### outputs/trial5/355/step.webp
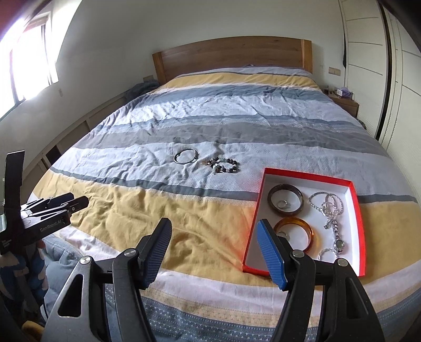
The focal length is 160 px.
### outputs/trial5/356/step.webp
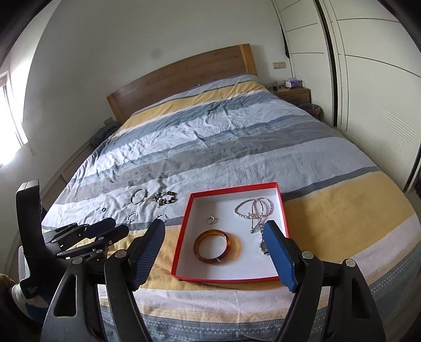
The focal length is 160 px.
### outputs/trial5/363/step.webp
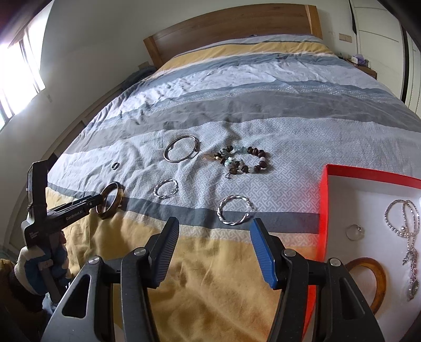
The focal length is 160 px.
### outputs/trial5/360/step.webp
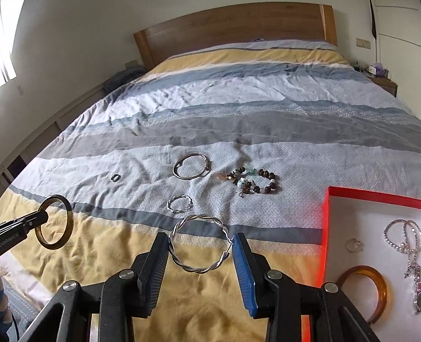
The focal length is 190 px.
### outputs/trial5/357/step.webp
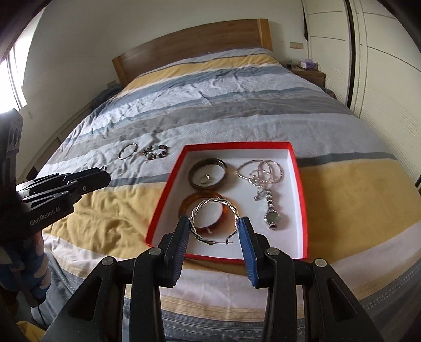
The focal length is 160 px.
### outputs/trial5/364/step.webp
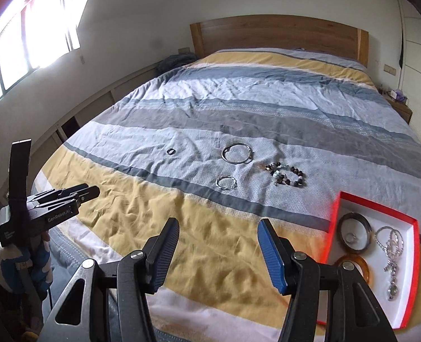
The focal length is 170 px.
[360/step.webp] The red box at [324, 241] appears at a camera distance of 17.5 cm.
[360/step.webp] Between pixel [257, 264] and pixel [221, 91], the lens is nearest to pixel [257, 264].
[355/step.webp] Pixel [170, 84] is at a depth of 138.1 cm.
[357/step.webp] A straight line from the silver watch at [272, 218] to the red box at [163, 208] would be 16.4 cm long.
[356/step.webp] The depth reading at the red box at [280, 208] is 30.5 cm.
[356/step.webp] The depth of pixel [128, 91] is 159.4 cm.
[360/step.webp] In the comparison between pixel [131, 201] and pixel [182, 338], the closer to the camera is pixel [182, 338].
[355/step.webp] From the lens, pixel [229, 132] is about 53.0 cm away.
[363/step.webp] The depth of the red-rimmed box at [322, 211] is 13.4 cm.
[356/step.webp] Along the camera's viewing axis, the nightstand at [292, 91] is 138.0 cm out.
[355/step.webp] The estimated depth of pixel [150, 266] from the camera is 6.5 cm.
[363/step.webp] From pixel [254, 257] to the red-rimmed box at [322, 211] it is 8.3 cm.
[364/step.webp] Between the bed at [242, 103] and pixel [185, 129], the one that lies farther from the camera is the bed at [242, 103].
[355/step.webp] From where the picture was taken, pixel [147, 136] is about 61.0 cm away.
